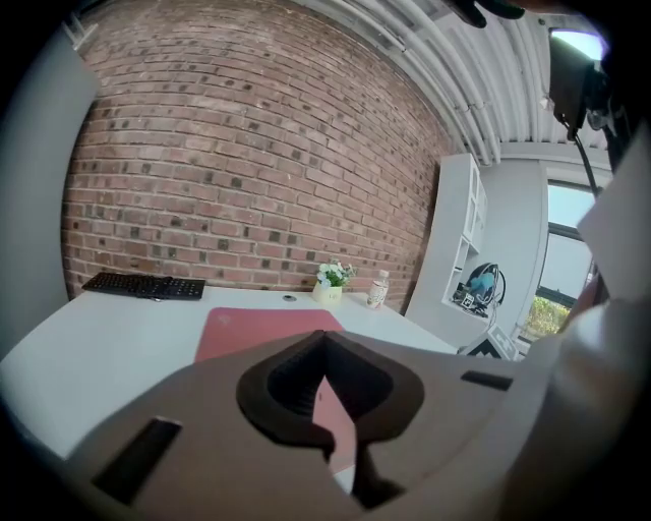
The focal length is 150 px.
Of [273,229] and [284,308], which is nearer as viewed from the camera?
[284,308]

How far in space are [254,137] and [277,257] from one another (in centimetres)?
48.9

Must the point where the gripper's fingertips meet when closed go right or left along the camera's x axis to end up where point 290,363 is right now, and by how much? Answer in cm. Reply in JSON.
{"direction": "left", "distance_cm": 2.5}

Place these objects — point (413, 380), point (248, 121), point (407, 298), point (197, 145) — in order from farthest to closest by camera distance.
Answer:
point (407, 298)
point (248, 121)
point (197, 145)
point (413, 380)

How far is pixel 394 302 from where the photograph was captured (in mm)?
1155

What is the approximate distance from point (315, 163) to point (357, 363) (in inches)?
27.98

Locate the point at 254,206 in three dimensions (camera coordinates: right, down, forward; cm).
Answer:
(-25.8, -19.5, 54.0)

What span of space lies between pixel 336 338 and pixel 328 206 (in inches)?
25.89

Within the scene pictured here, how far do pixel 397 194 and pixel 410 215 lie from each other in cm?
21.4

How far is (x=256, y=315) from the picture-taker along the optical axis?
424 millimetres

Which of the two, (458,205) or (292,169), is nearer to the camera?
(292,169)

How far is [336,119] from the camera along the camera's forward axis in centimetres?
58.6

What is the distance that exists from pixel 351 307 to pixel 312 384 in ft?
1.91

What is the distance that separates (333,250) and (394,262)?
526mm

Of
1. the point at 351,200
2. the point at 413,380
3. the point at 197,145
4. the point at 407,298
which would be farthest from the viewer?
the point at 407,298

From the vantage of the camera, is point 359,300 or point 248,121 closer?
point 248,121

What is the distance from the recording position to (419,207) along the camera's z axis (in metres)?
1.03

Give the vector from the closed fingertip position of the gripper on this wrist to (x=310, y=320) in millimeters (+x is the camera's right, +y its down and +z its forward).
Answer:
(-47, 150, 366)

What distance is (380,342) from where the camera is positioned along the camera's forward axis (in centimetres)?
8.5

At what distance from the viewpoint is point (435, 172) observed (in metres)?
1.07

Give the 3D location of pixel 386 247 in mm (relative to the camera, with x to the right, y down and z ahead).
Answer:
(404, -61, 939)

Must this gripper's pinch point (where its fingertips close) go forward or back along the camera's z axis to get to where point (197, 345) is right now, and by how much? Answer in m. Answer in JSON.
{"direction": "forward", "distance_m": 0.138}

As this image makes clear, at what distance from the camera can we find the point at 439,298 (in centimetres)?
94.3

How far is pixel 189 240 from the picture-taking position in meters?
0.45

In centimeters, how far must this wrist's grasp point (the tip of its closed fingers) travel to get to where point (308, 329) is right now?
35.6

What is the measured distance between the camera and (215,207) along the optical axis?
473mm

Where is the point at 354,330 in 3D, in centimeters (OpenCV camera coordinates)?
(10.4, 24.0, 47.1)
